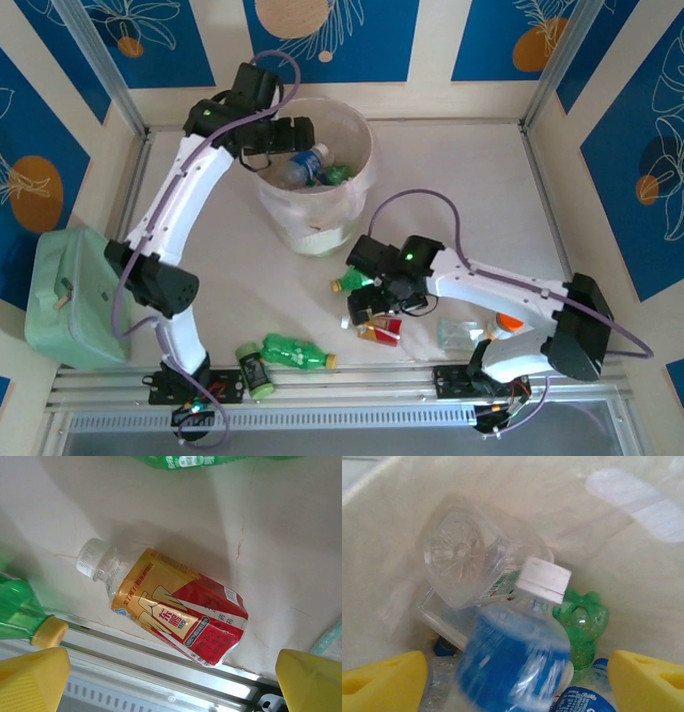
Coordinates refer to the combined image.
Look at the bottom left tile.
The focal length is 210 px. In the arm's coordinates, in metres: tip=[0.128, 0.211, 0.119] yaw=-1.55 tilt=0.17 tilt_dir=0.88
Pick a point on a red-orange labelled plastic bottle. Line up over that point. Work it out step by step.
Red-orange labelled plastic bottle: pixel (176, 611)
Spot straight below the gripper: (182, 610)
Error right in the picture ≈ -0.004 m
Error up in the picture ≈ -0.001 m
Picture right, in the arm's axes = (cos(yaw), sin(yaw)) = (cos(-1.55), sin(-1.55)) = (0.021, -1.000)
Picture up, in the arm's axes = (-sin(yaw), cos(yaw)) = (1.000, 0.021)
Move = error right · picture right + error up · picture up = -0.004 · (0.021, -1.000) + (-0.001) · (1.000, 0.021) = (-0.001, 0.004) m
New position = tip + move = (0.128, 0.211) + (-0.001, 0.004) = (0.127, 0.215) m
Distance to move = √((-0.001)² + 0.004²) = 0.004 m
Already lined up (within 0.02 m)? 0.004 < 0.02, so yes
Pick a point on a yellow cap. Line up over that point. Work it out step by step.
Yellow cap: pixel (49, 632)
Spot straight below the gripper: (182, 610)
Error right in the picture ≈ -0.122 m
Error up in the picture ≈ -0.043 m
Picture right, in the arm's axes = (cos(yaw), sin(yaw)) = (cos(-1.55), sin(-1.55)) = (0.021, -1.000)
Picture up, in the arm's axes = (-sin(yaw), cos(yaw)) = (1.000, 0.021)
Move = error right · picture right + error up · picture up = -0.122 · (0.021, -1.000) + (-0.043) · (1.000, 0.021) = (-0.046, 0.121) m
New position = tip + move = (0.128, 0.211) + (-0.046, 0.121) = (0.082, 0.332) m
Distance to move = √((-0.046)² + 0.121²) = 0.129 m
Already lined up (within 0.02 m)? 0.129 ≥ 0.02, so no
